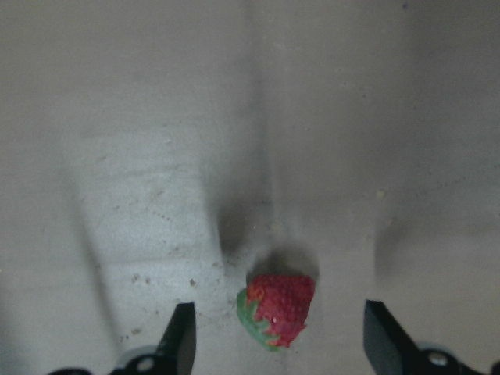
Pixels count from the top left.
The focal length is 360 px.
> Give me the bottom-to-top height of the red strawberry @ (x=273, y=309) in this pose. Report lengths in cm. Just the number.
2.7
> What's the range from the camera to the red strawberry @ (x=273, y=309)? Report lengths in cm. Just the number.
15.2
